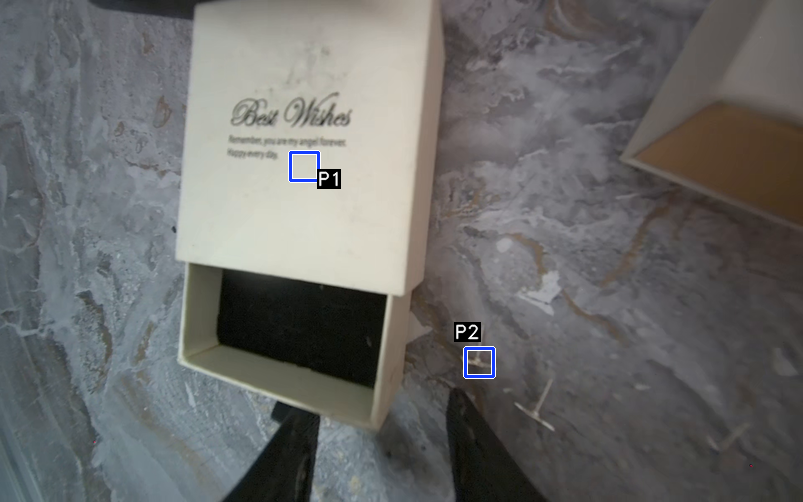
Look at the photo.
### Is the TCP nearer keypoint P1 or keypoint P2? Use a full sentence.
Of keypoint P1 and keypoint P2, the one closer to the gripper's fingertips is keypoint P2.

